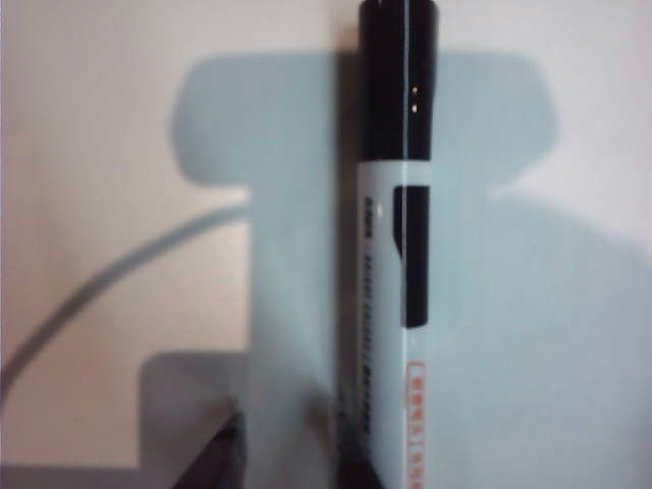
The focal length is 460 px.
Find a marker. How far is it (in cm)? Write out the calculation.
Pixel: (397, 28)
Edges: (359, 244), (428, 244)
Span in pixels = 428 - 359 = 69 px
Physical span ≈ 1.3 cm
Distance from the camera = focal length × physical span / span in pixels = 460 × 1.3 / 69 = 8.7 cm
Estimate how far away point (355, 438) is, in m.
0.105
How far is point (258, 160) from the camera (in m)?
0.101
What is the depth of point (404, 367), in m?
0.090
